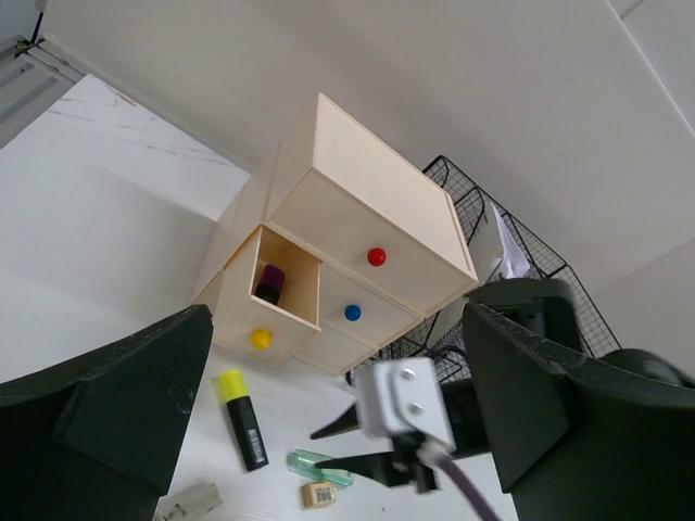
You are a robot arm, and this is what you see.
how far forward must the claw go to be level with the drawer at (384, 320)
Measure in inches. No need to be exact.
7 inches.

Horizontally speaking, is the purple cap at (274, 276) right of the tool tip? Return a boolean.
False

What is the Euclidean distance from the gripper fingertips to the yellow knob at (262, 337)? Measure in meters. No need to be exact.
0.24 meters.

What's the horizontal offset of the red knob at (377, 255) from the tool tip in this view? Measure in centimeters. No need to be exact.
3 centimeters right.

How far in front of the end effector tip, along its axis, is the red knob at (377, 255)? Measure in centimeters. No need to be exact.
20 centimeters.

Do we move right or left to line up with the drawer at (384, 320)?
Right.

